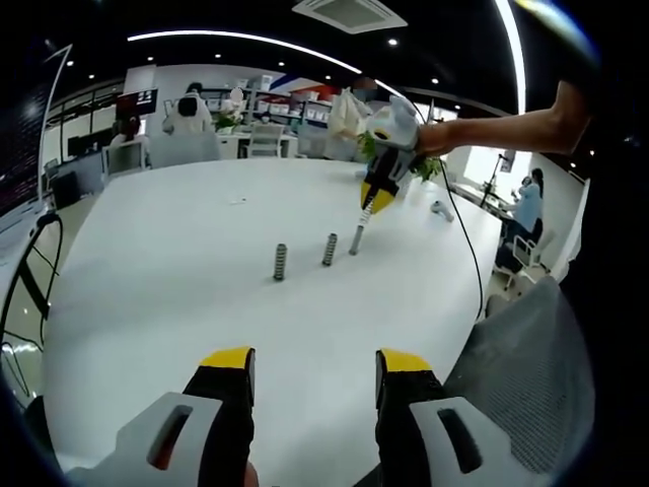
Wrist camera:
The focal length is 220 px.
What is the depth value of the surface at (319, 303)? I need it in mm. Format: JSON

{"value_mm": 288}

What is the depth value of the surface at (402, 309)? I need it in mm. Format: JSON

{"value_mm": 303}

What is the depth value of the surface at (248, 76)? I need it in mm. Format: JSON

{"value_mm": 3826}

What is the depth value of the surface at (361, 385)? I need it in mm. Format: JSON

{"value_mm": 195}

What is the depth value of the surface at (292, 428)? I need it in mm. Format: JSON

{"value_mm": 145}

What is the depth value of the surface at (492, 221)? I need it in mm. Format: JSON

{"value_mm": 1120}

